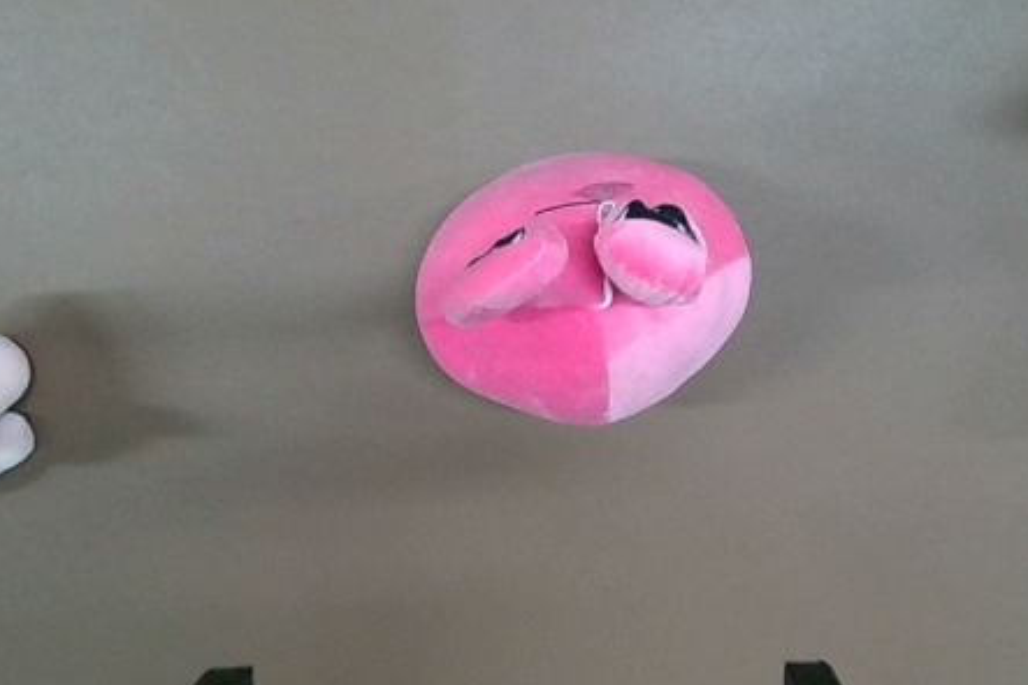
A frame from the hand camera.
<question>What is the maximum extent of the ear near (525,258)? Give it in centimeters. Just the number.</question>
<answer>6.1</answer>
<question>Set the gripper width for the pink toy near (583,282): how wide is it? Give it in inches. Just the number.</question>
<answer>6.4</answer>
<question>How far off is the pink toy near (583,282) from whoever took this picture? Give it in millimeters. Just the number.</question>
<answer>424</answer>
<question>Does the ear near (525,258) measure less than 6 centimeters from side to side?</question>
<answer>Yep.</answer>
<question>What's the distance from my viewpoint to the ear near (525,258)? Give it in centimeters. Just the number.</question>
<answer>38.0</answer>
